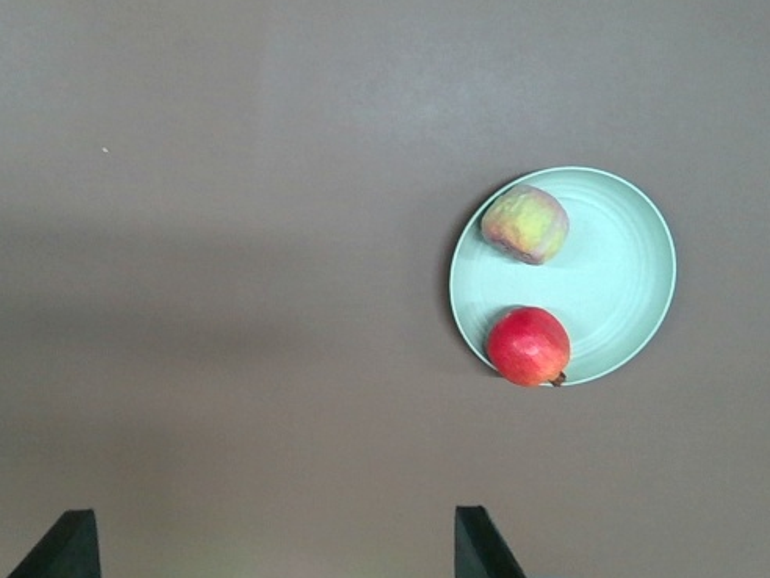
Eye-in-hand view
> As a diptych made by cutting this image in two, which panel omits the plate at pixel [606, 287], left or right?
left
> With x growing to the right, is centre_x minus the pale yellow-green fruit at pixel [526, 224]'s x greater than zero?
no
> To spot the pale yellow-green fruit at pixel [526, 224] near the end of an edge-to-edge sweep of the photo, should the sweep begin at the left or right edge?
left
